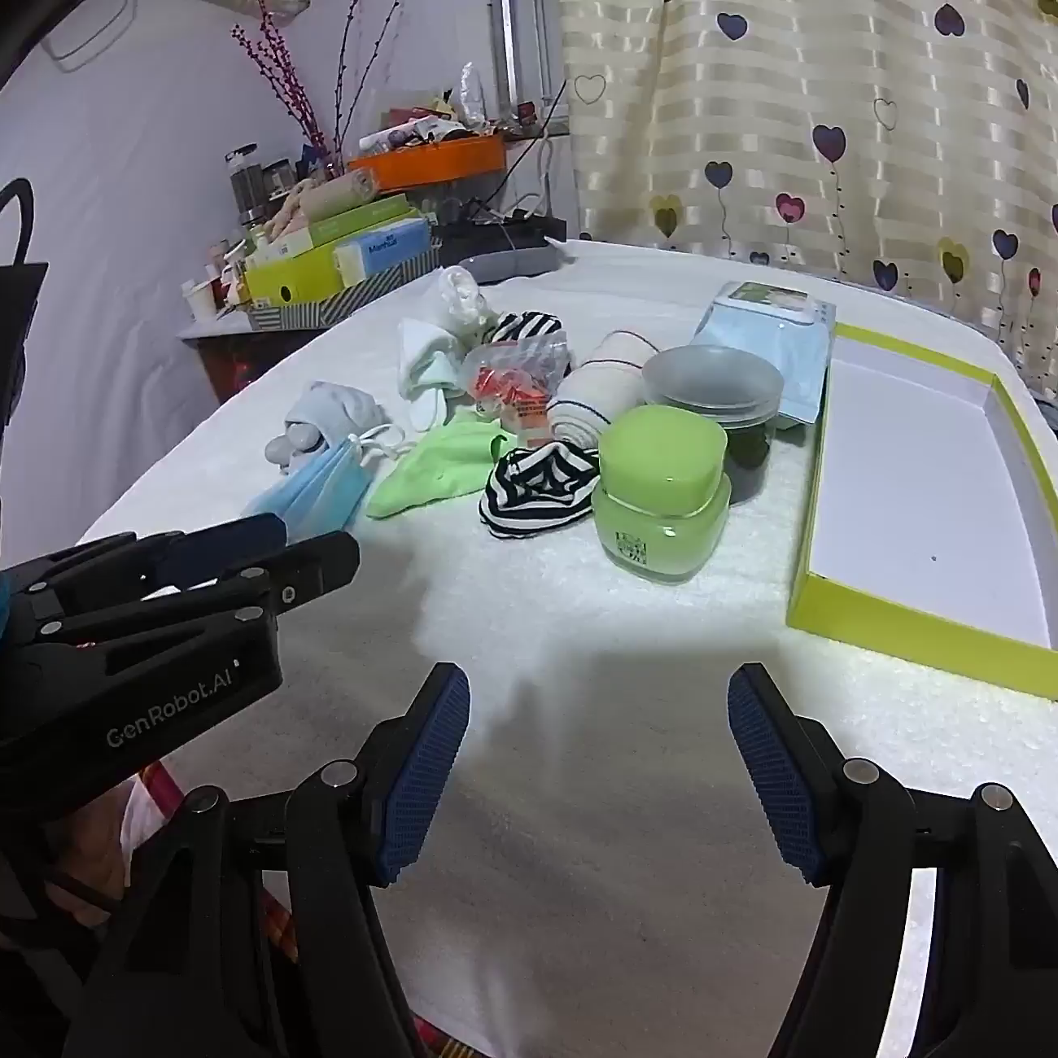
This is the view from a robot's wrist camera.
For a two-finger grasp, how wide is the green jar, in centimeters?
5.3 centimetres
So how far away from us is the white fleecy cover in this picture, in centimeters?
13.0 centimetres
